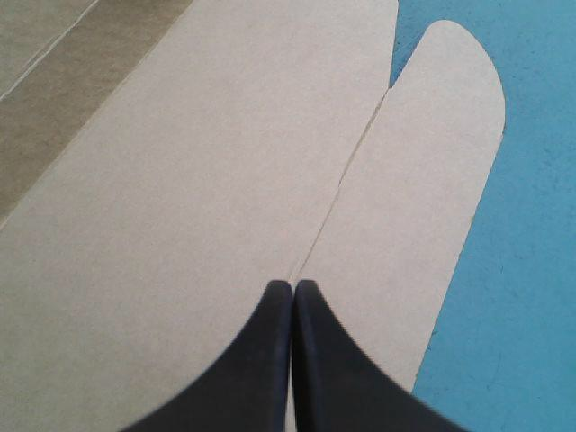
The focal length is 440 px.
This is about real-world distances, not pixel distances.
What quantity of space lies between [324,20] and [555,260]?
27.8 cm

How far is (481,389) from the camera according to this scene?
0.289 meters

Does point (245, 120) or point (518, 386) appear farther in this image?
point (245, 120)

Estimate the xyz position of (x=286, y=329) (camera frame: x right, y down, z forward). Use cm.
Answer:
(0.0, 2.8, 9.3)

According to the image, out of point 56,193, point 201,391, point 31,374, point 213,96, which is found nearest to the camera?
point 201,391

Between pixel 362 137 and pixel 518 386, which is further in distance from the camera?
pixel 362 137

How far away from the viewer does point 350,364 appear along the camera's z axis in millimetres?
79

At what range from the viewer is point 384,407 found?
0.216ft

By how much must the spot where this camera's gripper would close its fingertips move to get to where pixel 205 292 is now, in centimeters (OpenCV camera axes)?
(-5.6, 3.4, 17.7)

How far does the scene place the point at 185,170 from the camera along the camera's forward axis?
0.337 m

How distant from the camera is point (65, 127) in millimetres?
346

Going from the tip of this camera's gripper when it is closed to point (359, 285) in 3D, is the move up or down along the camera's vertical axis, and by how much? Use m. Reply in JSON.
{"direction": "down", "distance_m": 0.031}

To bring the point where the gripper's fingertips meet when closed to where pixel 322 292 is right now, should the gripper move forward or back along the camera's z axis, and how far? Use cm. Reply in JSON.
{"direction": "forward", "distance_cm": 18.4}

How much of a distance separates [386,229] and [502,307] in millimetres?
94

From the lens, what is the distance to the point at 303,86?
37.9cm

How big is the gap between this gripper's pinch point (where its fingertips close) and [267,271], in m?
0.188

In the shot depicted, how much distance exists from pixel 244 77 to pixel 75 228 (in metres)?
0.178

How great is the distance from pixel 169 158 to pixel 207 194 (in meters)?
0.043

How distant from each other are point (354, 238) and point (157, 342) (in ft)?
0.495

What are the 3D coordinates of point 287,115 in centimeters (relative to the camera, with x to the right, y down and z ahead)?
(0.1, -6.5, 36.5)

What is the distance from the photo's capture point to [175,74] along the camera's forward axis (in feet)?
1.228

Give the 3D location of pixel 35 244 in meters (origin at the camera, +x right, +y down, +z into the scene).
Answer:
(-0.171, 0.034, 0.305)

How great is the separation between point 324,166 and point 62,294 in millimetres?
203

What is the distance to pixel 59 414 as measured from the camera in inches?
10.39

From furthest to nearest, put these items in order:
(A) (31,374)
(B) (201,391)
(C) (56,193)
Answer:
(C) (56,193) > (A) (31,374) > (B) (201,391)

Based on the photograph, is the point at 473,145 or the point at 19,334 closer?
the point at 19,334

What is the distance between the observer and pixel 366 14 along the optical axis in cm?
41.9
